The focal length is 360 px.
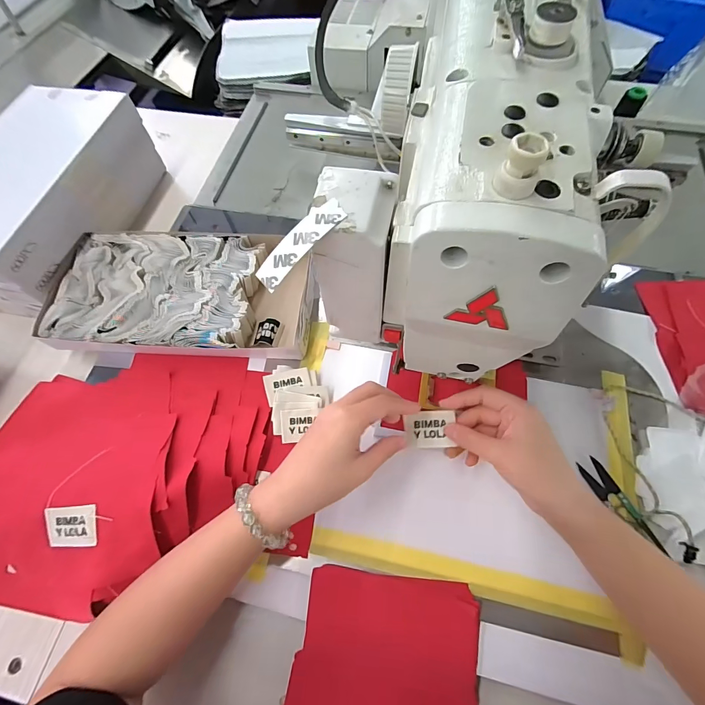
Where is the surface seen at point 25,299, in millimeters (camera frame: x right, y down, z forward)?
(-400, -64, 441)

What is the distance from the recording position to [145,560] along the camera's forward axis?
12.28 inches

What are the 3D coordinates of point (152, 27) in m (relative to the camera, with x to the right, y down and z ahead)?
(-0.599, -0.971, 1.075)

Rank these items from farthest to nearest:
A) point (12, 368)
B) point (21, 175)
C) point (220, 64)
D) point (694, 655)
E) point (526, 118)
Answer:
point (220, 64) > point (21, 175) > point (12, 368) > point (694, 655) > point (526, 118)

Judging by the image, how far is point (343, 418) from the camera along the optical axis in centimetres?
28.4

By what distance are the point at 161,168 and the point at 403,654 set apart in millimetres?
730

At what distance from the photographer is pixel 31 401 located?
425mm

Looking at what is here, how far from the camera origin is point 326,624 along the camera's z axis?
0.319 m

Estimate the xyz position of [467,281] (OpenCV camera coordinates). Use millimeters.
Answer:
(63, -39, 197)

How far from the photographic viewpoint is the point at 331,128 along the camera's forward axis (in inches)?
20.86

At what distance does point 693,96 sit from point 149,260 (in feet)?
3.290

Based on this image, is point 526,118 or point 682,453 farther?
point 682,453

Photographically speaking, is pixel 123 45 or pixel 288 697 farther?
pixel 123 45

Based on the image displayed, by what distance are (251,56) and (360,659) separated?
111.2cm

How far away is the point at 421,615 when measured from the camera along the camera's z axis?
1.039 ft

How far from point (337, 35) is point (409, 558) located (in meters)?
0.807

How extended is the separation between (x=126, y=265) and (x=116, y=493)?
28.3 cm

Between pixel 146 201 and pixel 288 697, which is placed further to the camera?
pixel 146 201

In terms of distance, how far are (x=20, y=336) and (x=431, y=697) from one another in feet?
2.041

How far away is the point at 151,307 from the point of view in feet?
1.411

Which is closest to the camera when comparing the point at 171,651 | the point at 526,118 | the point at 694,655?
the point at 526,118

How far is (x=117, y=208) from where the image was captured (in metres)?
0.524

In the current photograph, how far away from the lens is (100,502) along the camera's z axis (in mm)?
318
